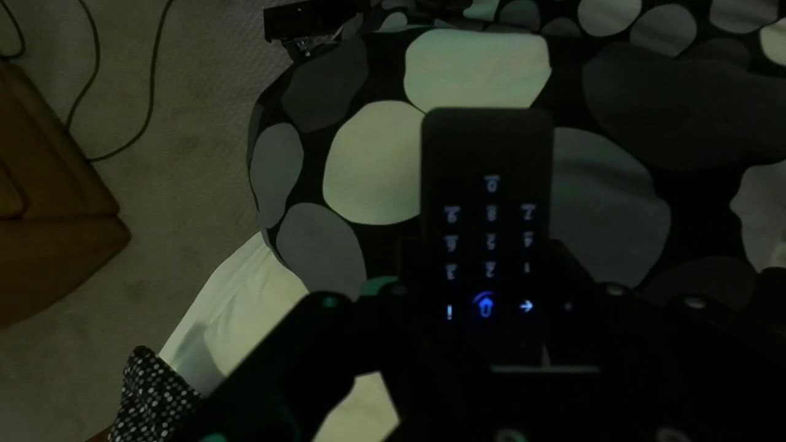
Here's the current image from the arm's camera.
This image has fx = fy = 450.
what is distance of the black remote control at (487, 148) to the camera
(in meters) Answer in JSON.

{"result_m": 0.146}

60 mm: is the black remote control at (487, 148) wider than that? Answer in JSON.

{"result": false}

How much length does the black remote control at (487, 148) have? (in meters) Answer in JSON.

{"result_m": 0.074}

